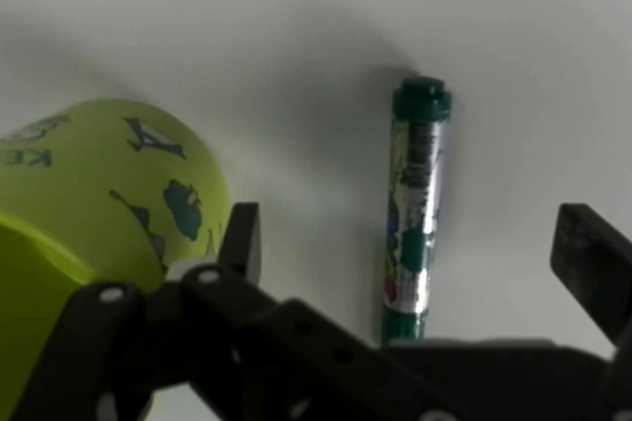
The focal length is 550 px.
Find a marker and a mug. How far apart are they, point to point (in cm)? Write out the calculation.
Marker: pixel (414, 207), depth ≈ 19.2 cm
Mug: pixel (74, 184), depth ≈ 14.0 cm
Gap across the image ≈ 9.8 cm
Depth gap = 19.2 - 14.0 = 5.2 cm
Total distance = √(gap across the image² + depth gap²) = √(9.8² + 5.2²) = 11.1 cm
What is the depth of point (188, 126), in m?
0.202
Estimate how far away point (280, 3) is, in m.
0.185
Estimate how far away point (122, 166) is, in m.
0.158
